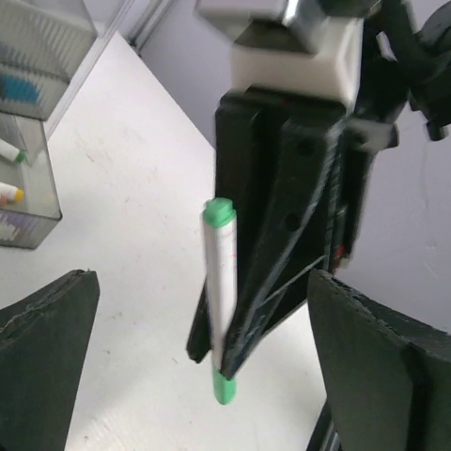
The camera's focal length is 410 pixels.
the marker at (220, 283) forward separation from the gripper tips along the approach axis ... 0.015 m
